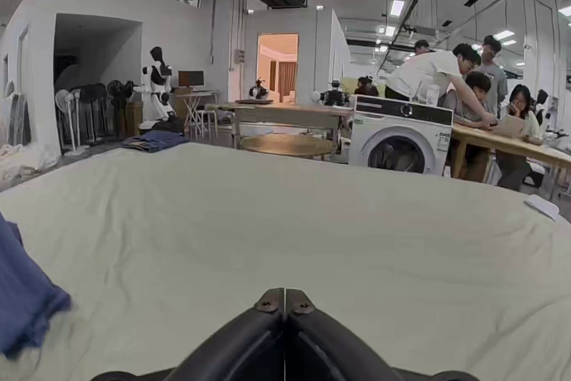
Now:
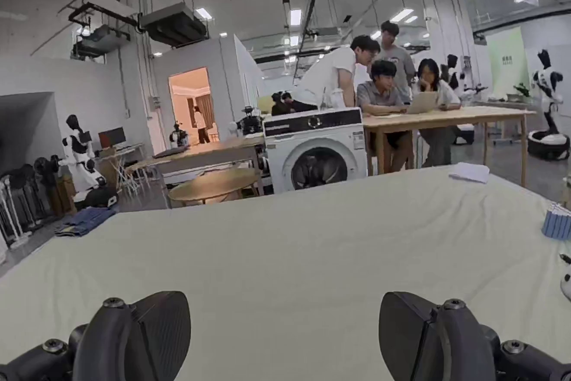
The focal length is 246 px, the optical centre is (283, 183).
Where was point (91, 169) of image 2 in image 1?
[164, 101]
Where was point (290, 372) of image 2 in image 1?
[369, 332]
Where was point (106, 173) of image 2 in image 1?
[177, 110]
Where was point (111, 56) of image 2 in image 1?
[206, 2]
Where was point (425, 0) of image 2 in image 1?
[528, 27]
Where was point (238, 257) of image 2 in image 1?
[320, 209]
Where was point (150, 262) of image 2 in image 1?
[224, 190]
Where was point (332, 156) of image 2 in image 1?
[411, 150]
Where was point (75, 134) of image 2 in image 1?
[156, 65]
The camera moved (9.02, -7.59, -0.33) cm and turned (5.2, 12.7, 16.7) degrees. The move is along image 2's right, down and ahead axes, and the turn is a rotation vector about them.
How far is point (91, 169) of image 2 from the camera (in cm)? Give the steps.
Match in image 1: (164, 101)
Lens distortion: too large to triangulate
Estimated depth ≈ 298.1 cm
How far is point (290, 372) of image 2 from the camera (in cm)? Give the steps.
Match in image 1: (369, 332)
Lens distortion: too large to triangulate
Estimated depth ≈ 26.4 cm
